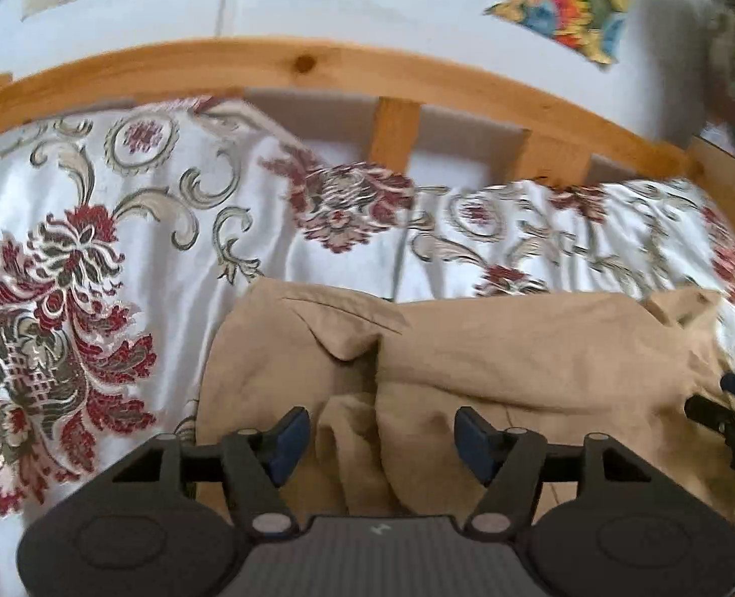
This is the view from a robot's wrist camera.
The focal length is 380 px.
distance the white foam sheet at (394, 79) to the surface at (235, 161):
no white foam sheet in view
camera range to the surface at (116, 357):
7 inches
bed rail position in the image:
(297, 66)
